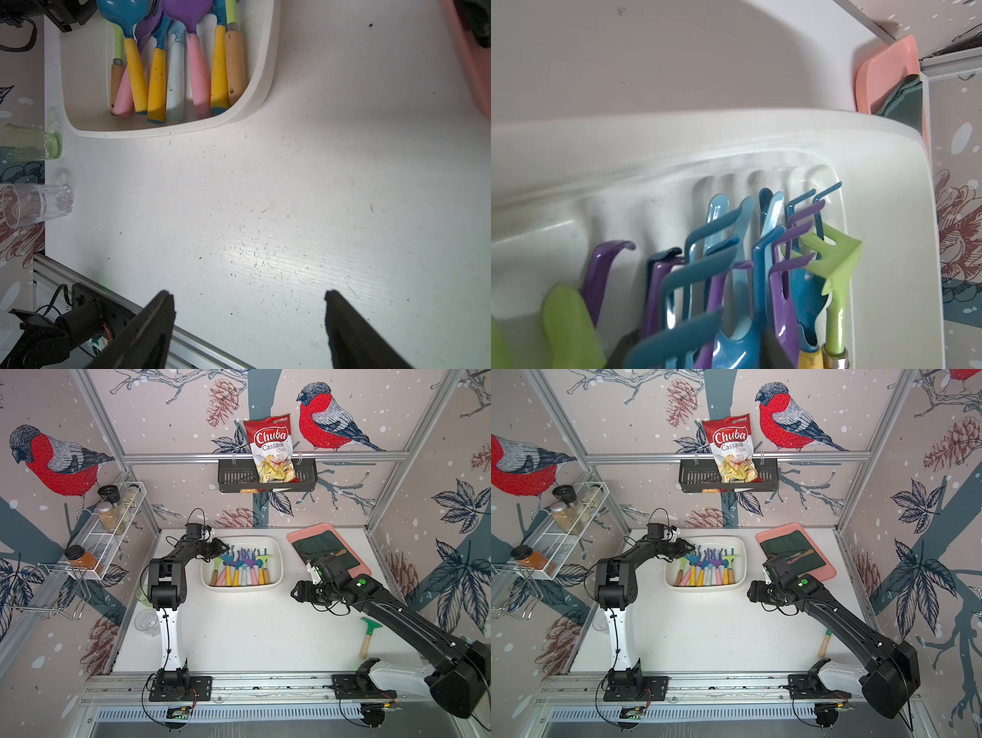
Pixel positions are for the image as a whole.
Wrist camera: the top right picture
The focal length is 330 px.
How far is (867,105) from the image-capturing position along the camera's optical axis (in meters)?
0.363

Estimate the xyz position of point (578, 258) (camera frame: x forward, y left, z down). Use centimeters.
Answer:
(12.4, 6.3, 2.7)

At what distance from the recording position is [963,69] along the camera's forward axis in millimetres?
714

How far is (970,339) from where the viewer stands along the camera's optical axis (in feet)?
2.514

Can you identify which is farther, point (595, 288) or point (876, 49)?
point (876, 49)

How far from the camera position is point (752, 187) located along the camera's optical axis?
212 mm

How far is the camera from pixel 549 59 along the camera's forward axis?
0.116m

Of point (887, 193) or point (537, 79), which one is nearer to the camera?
point (537, 79)

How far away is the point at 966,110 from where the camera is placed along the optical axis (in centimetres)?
72.6

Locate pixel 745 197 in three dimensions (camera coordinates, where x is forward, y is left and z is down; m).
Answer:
(0.187, -0.004, 0.006)

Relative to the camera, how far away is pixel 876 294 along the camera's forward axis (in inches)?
12.02

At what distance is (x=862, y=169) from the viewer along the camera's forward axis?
273 millimetres

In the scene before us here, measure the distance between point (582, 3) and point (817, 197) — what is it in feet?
0.681

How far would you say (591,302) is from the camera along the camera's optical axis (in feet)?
0.415

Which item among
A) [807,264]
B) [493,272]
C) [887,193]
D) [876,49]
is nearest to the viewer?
[493,272]

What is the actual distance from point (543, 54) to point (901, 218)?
27.4cm

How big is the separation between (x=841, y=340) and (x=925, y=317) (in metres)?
0.079

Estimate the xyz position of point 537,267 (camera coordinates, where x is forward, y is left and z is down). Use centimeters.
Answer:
(11.2, 7.2, 2.8)

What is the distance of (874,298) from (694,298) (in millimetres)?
203

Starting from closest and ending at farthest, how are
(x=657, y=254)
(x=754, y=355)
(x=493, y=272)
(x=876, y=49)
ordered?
(x=493, y=272)
(x=657, y=254)
(x=754, y=355)
(x=876, y=49)

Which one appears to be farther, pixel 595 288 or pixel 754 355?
pixel 754 355

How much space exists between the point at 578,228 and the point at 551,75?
5.7cm

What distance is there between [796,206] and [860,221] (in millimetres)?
72
